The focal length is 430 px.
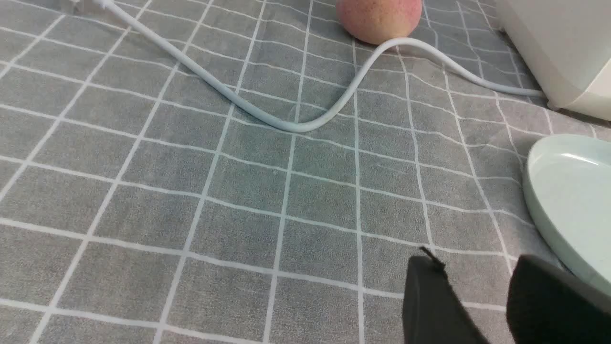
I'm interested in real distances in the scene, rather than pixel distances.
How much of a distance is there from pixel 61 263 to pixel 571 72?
442mm

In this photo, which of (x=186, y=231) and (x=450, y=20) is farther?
(x=450, y=20)

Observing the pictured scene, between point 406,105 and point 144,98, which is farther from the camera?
point 406,105

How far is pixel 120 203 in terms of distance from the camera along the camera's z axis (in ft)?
0.73

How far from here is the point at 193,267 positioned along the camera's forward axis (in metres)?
0.21

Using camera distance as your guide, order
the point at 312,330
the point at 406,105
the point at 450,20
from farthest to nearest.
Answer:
1. the point at 450,20
2. the point at 406,105
3. the point at 312,330

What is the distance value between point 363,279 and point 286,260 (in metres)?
0.04

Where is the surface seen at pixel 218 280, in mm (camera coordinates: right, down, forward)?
(-44, 50, 212)

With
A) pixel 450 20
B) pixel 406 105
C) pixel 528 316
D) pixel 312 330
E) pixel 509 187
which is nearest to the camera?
pixel 528 316

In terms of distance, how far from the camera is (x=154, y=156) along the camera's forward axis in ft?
0.82

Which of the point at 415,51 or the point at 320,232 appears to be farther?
the point at 415,51

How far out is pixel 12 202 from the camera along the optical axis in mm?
203

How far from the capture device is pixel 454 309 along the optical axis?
90 mm

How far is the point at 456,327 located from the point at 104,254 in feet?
0.56

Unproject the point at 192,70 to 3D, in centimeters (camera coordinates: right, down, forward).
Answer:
(-8.4, -7.7, 31.3)

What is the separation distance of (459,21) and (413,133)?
0.26 m

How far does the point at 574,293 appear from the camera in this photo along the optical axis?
96mm

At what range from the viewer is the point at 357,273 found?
0.24 meters

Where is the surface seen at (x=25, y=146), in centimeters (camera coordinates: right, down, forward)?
(-14.7, -1.6, 22.5)

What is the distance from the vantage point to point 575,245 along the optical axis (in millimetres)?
301

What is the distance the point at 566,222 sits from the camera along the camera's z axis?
315mm

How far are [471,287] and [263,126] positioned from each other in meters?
0.17

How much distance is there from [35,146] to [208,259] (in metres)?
0.11
